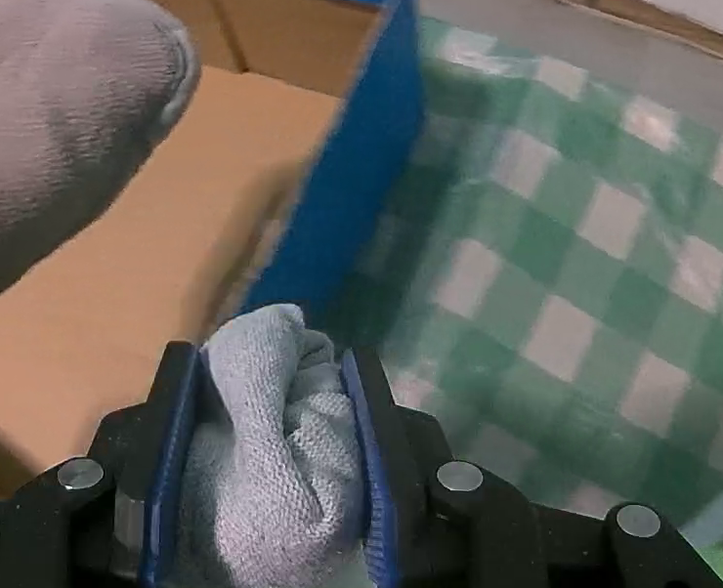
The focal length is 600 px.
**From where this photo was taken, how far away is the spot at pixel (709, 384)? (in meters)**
0.275 m

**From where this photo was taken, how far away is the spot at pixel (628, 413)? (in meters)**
0.274 m

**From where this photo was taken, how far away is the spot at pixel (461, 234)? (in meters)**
0.294 m

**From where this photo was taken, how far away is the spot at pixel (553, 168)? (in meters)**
0.303 m

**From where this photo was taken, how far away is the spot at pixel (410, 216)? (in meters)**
0.313 m

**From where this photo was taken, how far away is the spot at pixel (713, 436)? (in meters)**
0.268 m

